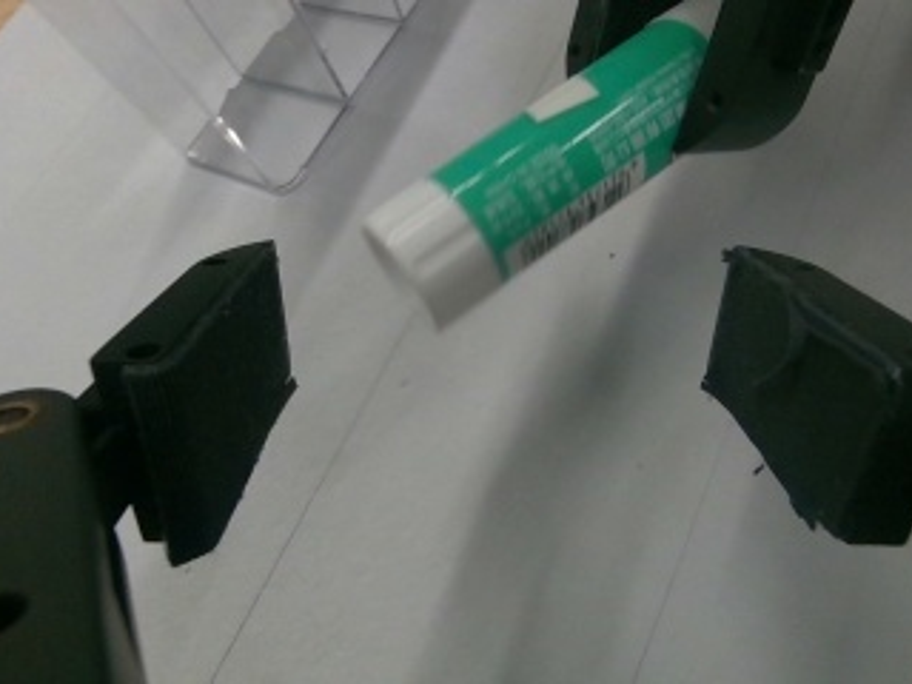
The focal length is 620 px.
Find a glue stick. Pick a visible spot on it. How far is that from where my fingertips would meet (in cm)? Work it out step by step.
Where the fingertips would meet: at (486, 315), depth ≈ 10.8 cm
Glue stick: at (477, 220), depth ≈ 10.5 cm
Forward = object depth − fingertip depth = 10.5 − 10.8 = -0.3 cm
Right of the fingertips ≈ -0.2 cm
Down from the fingertips ≈ -1.6 cm
Total distance = √(forward² + right² + down²) = √((-0.3)² + (-0.2)² + (-1.6)²) = 1.6 cm
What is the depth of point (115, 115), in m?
0.265
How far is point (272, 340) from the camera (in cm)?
10.9
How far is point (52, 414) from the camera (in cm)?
7.4
